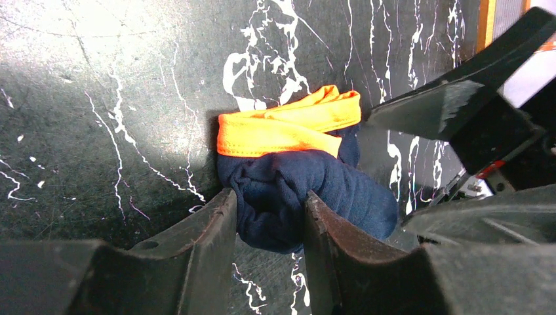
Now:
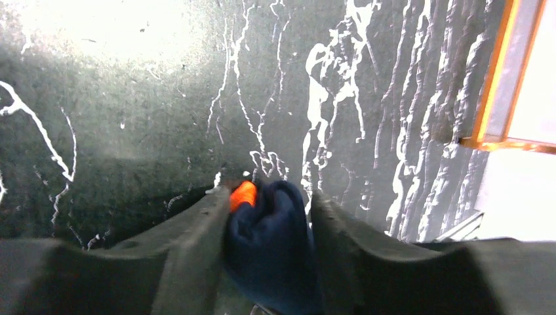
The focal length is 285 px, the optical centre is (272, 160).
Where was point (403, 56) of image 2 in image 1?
[358, 8]
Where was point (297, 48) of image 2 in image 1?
[203, 74]
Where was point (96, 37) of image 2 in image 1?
out of view
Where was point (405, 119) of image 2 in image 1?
[383, 78]
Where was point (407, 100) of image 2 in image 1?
[379, 55]
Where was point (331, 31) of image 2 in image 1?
[244, 31]
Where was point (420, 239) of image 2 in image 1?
[438, 185]
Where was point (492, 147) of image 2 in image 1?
hidden
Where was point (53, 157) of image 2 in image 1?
out of view
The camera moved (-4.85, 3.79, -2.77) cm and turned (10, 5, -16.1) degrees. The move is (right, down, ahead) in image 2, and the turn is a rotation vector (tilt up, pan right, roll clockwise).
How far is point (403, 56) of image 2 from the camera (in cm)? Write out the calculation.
Match in image 1: (358, 8)
Lens distortion: small
With the camera's turn undone = (358, 8) rotated by (-10, -5, 16.1) degrees = (356, 92)
Parallax in x = 356 − 403 = -47 px
Pixels from centre = 356 − 272 = 84 px
Depth = (focal length × move right − pixels from centre × move ahead) / parallax = (285 × (-4.85) − 84 × (-2.77)) / (-47) = (-1382.25 − (-232.68)) / (-47) = -1149.57 / (-47) = 24.5 cm
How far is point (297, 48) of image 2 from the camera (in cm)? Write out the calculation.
Match in image 1: (203, 74)
Lens distortion: small
With the camera's turn undone = (203, 74) rotated by (-10, -5, 16.1) degrees = (199, 106)
Parallax in x = 199 − 297 = -98 px
Pixels from centre = 199 − 272 = -73 px
Depth = (focal length × move right − pixels from centre × move ahead) / parallax = (285 × (-4.85) − (-73) × (-2.77)) / (-98) = (-1382.25 − 202.21) / (-98) = -1584.46 / (-98) = 16.2 cm
